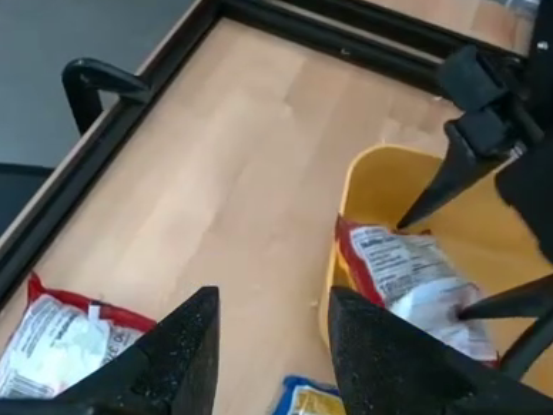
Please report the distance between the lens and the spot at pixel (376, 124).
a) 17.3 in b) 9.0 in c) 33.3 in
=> a) 17.3 in
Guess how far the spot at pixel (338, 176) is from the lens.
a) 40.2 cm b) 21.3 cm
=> a) 40.2 cm
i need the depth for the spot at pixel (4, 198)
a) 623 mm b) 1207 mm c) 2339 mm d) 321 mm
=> b) 1207 mm
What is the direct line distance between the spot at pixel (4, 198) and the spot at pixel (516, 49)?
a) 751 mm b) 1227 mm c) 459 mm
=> b) 1227 mm
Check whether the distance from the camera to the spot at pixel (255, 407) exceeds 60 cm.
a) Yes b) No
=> b) No
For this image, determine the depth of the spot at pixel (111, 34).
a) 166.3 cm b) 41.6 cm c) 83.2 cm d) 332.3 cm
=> a) 166.3 cm
